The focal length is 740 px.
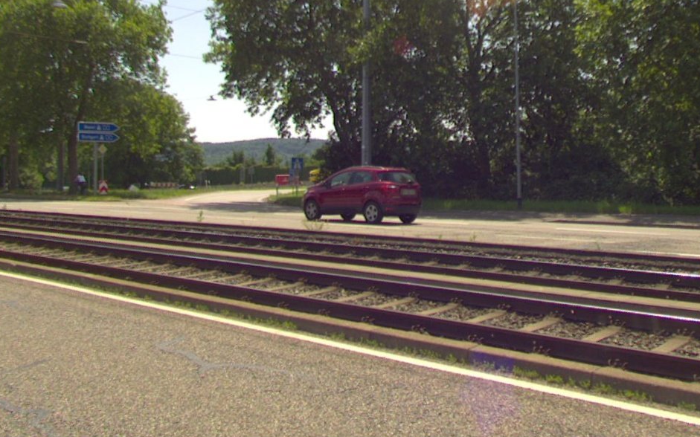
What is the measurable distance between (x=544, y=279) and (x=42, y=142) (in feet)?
169

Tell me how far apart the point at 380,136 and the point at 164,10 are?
28.1m

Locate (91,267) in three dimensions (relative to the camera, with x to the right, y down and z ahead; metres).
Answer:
(-4.47, 0.81, 13.35)

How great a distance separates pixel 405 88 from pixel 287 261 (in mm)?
20129

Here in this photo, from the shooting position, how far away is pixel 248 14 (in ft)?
128

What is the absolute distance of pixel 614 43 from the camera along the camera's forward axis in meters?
26.3

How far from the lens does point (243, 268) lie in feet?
40.5

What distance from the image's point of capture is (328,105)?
43.4m

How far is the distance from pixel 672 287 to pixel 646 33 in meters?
17.7

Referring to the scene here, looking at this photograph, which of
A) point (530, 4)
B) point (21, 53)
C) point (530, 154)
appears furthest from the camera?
point (21, 53)

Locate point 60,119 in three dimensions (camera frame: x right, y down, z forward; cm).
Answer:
(-2036, -693, 5362)

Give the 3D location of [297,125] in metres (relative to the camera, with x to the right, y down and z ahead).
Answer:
(-3.15, -5.42, 44.64)

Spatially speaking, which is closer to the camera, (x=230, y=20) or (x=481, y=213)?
(x=481, y=213)

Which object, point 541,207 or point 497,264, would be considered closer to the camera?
point 497,264

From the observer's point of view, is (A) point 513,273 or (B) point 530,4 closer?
(A) point 513,273

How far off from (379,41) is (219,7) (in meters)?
10.0

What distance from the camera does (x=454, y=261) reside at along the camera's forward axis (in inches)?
494

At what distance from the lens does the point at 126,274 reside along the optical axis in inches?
493

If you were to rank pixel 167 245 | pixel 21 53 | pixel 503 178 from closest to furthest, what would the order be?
pixel 167 245 < pixel 503 178 < pixel 21 53

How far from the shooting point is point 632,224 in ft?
73.0

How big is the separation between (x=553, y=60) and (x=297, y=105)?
16821mm

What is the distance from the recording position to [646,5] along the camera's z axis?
81.6ft

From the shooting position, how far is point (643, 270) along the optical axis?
35.8ft
